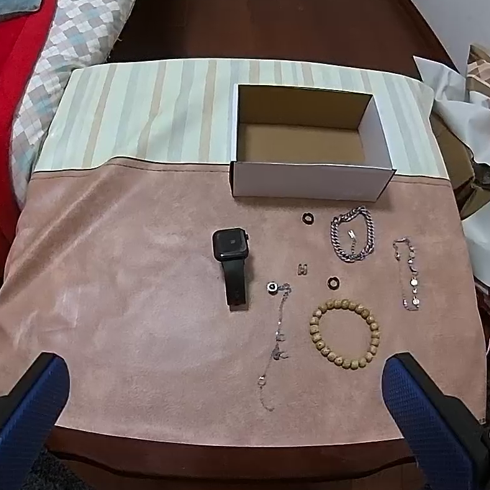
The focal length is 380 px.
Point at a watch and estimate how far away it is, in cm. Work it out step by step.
Position in the image: (231, 261)
Edges: (229, 229), (233, 309)
Size in pixels = √((233 − 229)² + (309 − 229)²) = 80 px
Real size ≈ 8.2 cm
Distance from the camera = focal length × real size / size in pixels = 380 × 8.2 / 80 = 38.9 cm
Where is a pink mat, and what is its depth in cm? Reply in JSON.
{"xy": [128, 307], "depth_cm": 39.6}
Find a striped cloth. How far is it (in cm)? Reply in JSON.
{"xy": [146, 121], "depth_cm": 50.2}
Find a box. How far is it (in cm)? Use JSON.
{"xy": [311, 181], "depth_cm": 41.5}
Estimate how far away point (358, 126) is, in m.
0.483
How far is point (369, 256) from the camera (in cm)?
41.8
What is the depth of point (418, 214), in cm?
44.0
